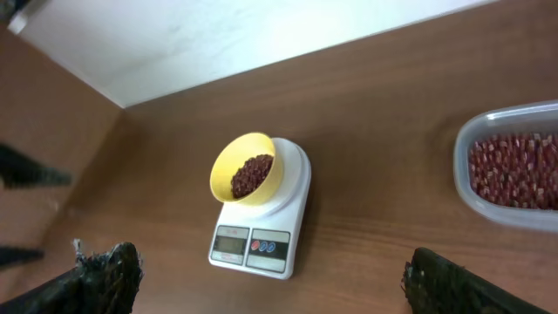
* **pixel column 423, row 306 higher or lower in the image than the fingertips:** lower
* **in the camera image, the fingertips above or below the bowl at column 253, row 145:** below
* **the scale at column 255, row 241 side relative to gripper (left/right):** left
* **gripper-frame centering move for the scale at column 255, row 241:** left: 34 millimetres, then down: 219 millimetres
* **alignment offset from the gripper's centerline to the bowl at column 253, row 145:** left: 41 millimetres, then down: 106 millimetres
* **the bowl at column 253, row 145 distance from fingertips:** 378 millimetres
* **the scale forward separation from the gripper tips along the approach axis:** 260 millimetres
